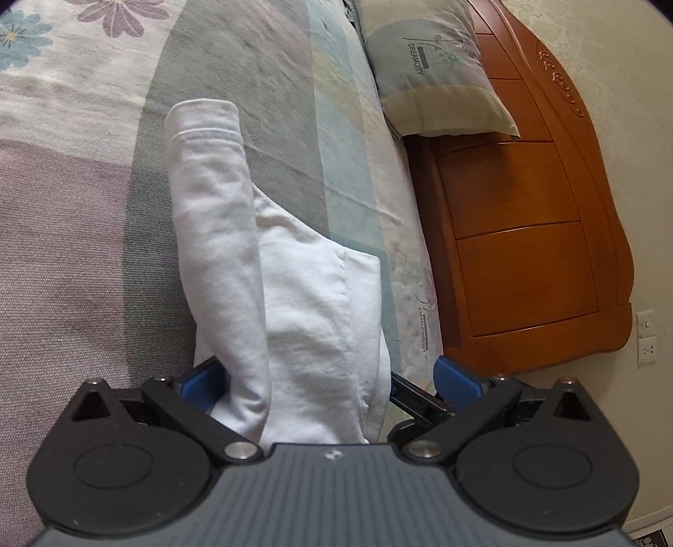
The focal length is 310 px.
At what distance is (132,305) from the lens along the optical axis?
15.5 centimetres

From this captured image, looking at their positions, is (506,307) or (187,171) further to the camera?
(506,307)

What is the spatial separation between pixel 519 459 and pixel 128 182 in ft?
0.738

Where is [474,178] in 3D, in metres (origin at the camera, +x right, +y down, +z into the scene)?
(0.384, -0.289, 0.765)

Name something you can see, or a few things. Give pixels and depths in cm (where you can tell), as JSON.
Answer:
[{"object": "white cotton garment", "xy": [303, 303]}, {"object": "patchwork floral bedspread", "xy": [76, 253], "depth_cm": 12.5}]

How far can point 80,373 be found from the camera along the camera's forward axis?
11.5 centimetres

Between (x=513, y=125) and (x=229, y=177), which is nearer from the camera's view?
(x=229, y=177)

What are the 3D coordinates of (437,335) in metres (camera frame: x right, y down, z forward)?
(0.253, 0.126, 0.731)

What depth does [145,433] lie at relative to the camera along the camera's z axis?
5.9 cm

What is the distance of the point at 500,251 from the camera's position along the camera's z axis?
28.55 inches

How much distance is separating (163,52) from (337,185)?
0.279m

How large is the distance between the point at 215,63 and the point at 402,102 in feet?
1.901

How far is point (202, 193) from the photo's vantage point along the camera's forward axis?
0.385 feet

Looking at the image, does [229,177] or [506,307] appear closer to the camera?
[229,177]

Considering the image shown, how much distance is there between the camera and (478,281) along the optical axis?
2.431 ft

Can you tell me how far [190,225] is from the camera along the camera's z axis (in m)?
0.117

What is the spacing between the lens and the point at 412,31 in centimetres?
61.5

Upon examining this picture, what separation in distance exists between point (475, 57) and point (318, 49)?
0.501m
